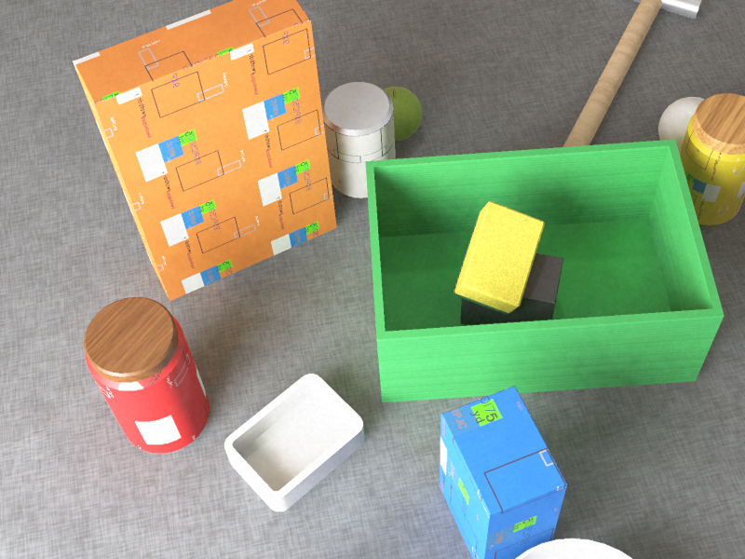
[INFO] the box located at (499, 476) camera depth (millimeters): 814
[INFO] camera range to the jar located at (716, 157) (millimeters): 1027
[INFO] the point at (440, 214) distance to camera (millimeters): 1097
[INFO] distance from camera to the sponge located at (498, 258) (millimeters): 975
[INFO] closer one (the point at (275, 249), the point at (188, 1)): point at (275, 249)
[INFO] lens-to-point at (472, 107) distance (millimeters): 1223
